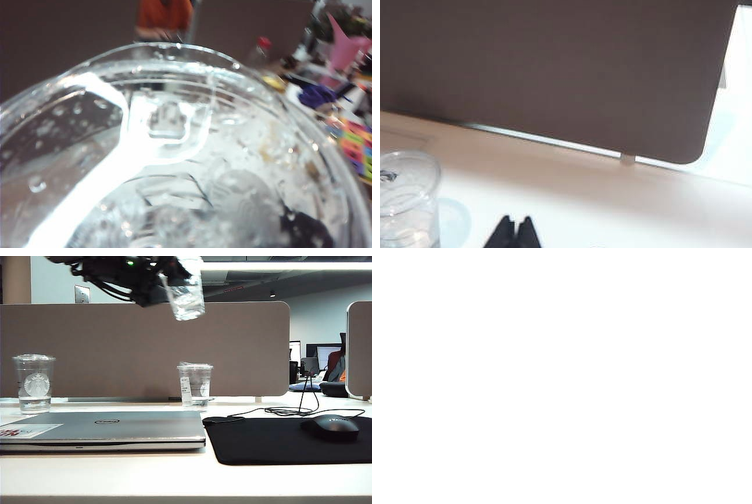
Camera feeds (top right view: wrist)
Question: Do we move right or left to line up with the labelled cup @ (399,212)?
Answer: left

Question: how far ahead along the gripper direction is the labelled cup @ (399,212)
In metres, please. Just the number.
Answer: 0.220

